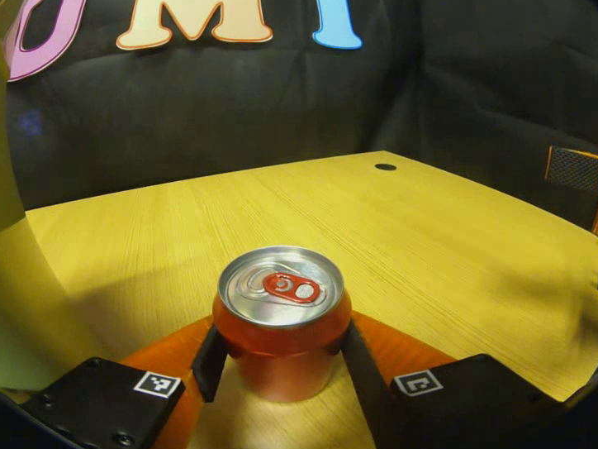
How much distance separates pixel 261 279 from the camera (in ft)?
0.374

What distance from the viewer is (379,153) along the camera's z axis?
811 millimetres

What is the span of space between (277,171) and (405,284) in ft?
1.458

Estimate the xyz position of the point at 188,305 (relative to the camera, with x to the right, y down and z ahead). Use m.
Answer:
(-0.102, 0.089, 0.224)

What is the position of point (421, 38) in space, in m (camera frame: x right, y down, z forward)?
(0.484, -0.775, 0.680)

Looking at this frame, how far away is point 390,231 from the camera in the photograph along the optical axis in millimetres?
366

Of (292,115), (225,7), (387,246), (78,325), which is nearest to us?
(78,325)

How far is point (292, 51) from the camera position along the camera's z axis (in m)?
0.523

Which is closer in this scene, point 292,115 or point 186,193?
point 186,193

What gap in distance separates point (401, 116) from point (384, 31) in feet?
1.144

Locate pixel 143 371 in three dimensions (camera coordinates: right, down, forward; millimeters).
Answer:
(-53, 61, 67)

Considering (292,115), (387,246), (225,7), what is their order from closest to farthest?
1. (387,246)
2. (225,7)
3. (292,115)

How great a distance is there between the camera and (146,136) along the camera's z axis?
462mm

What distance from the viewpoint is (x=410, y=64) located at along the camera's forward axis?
728mm

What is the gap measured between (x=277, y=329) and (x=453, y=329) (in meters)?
0.191

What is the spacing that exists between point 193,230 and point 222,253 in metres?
0.082

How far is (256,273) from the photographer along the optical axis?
0.117m

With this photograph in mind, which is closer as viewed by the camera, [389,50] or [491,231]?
[491,231]

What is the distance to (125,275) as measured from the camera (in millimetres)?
250

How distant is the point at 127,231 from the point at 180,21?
0.491 m

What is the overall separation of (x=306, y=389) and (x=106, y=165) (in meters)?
0.575

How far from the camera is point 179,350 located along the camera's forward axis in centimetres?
9.4
